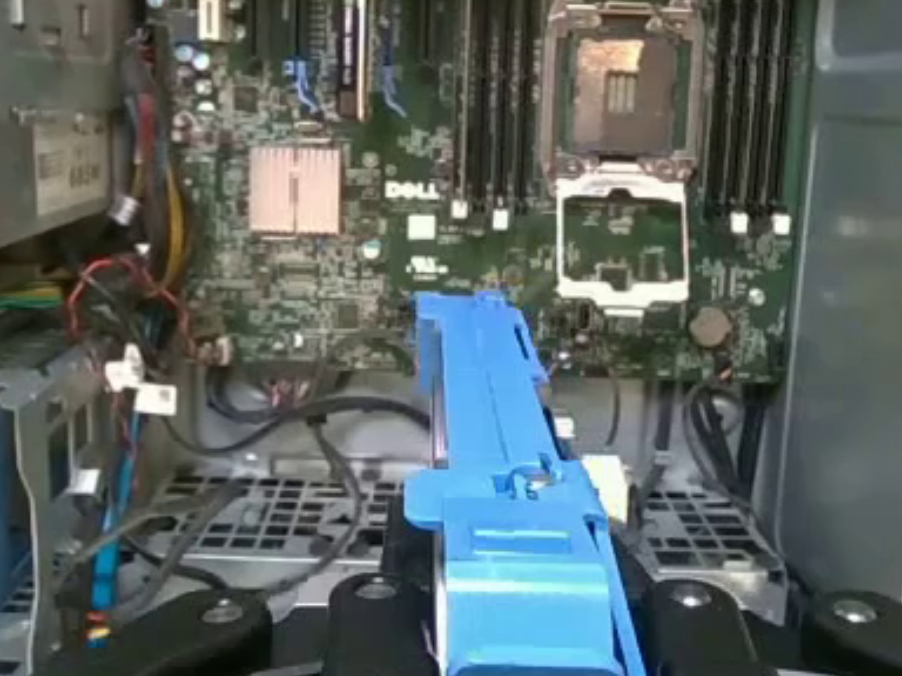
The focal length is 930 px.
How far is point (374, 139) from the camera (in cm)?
46.4
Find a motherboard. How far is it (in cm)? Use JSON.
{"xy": [480, 12], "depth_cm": 45.1}
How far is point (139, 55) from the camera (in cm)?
40.1
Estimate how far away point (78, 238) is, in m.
0.436
